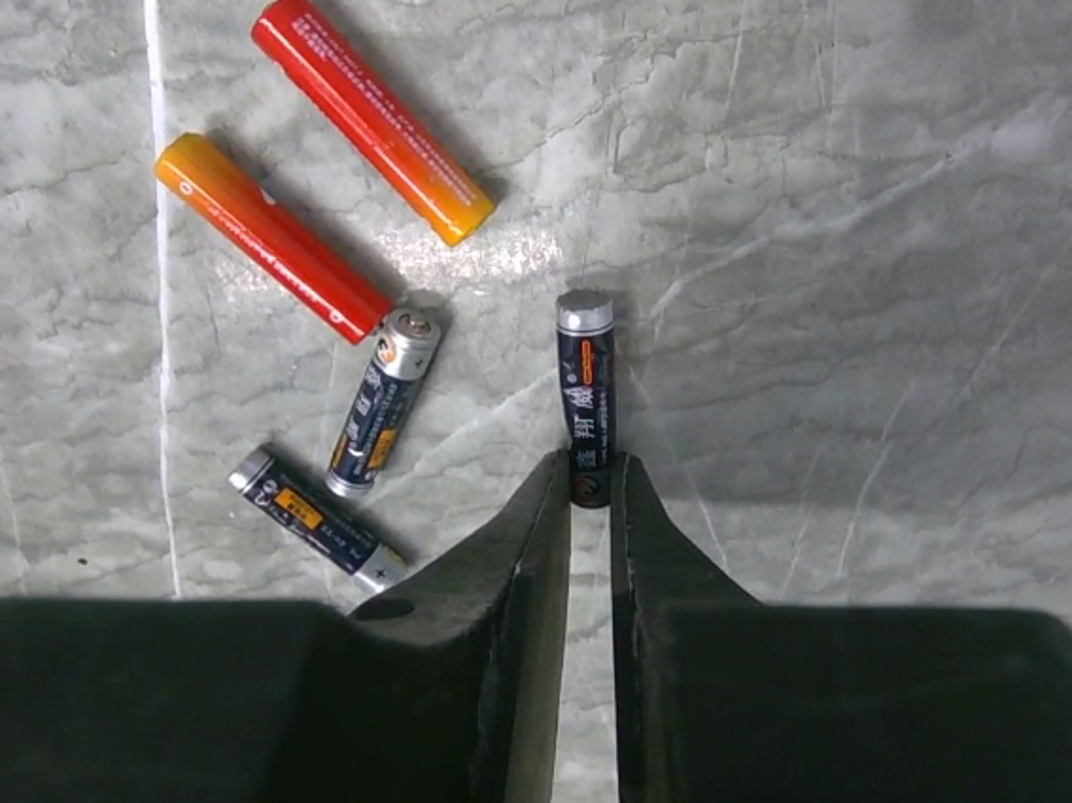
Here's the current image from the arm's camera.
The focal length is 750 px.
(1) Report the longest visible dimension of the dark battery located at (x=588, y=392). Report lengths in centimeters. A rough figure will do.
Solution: The longest measurement of the dark battery located at (x=588, y=392) is around 4cm.
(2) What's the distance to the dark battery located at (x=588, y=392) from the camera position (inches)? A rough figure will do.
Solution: From the lens, the dark battery located at (x=588, y=392) is about 5in away.
